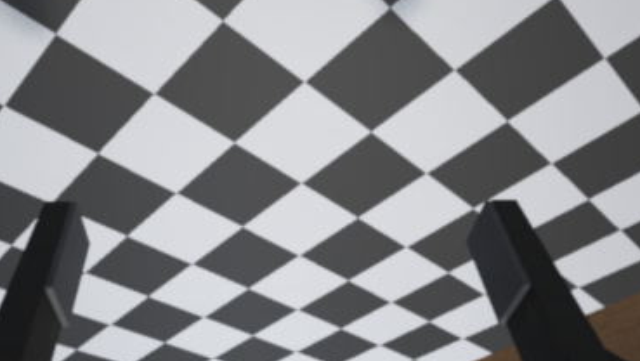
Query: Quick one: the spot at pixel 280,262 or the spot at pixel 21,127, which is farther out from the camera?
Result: the spot at pixel 280,262
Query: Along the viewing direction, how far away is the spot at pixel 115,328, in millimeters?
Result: 266 millimetres
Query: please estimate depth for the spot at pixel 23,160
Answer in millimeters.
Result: 172 millimetres
